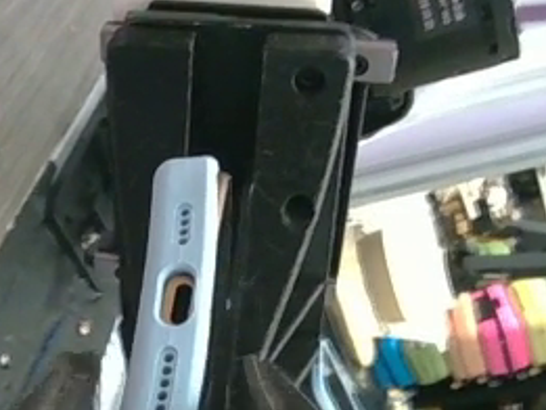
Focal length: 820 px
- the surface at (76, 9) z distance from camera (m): 0.57
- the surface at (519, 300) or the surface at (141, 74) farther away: surface at (519, 300)
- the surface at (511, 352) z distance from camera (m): 4.40
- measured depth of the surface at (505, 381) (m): 4.57
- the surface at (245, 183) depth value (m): 0.21
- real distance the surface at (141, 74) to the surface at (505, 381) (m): 4.66
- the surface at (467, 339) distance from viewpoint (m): 4.41
